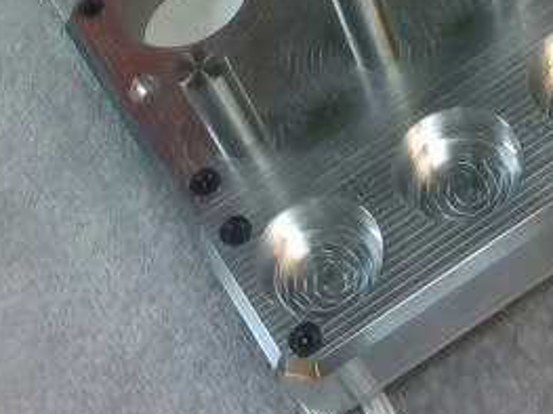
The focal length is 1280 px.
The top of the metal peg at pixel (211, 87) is 0.101 m above the work surface.
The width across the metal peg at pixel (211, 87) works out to 0.017 m.
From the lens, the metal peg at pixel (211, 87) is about 0.392 m away.
